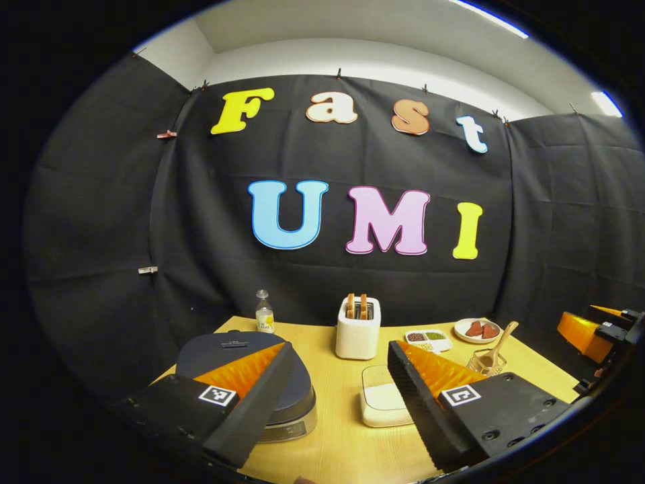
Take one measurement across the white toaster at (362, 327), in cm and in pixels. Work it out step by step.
Actual span ≈ 12.1 cm
Edges: (336, 326), (379, 329)
Span in pixels = √((379 - 336)² + (329 - 326)²) = 43 px
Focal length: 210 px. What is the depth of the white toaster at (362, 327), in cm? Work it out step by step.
Depth = focal length × actual span / span in pixels = 210 × 12.1 / 43 = 59.1 cm
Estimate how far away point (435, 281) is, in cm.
87.2
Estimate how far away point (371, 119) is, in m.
0.815
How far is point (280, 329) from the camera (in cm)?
76.2
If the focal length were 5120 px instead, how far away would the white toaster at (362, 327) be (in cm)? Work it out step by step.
Depth = focal length × actual span / span in pixels = 5120 × 12.1 / 43 = 1440.7 cm
